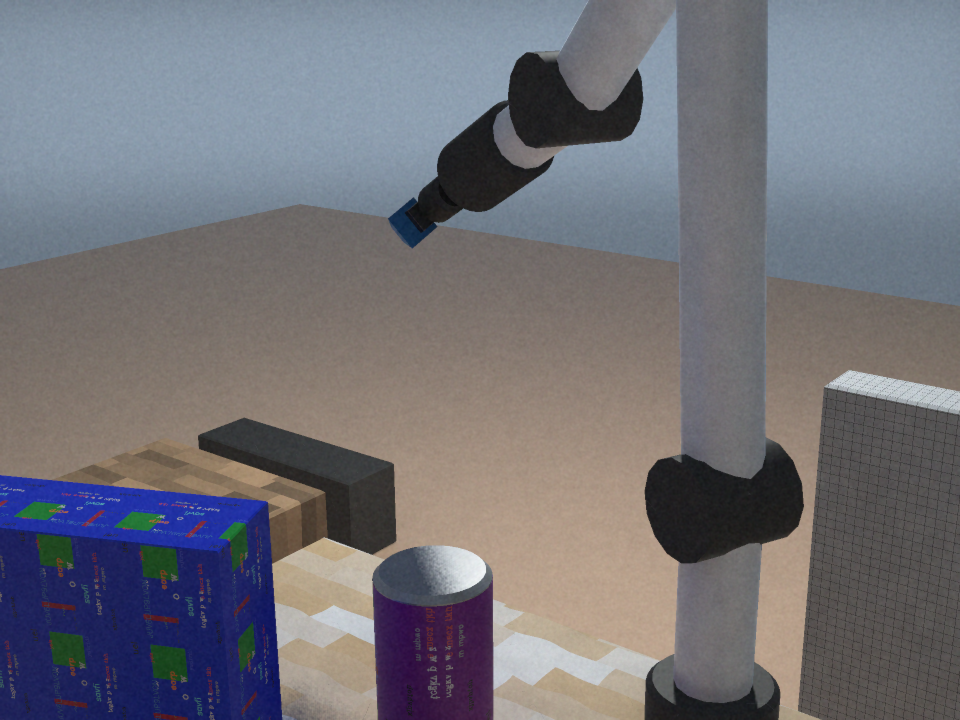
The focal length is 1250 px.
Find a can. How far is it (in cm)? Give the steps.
Location: (433, 635)
Endpoints: (374, 633), (492, 632)
Apparent span = sqrt((492 - 374)^2 + (633 - 632)^2) = 118 px
Actual span ≈ 7.2 cm
Depth = focal length * actual span / apparent span = 1250 * 7.2 / 118 = 76.3 cm
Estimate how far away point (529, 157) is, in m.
0.891
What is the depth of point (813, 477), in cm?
324.2
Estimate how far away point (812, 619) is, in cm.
188.3
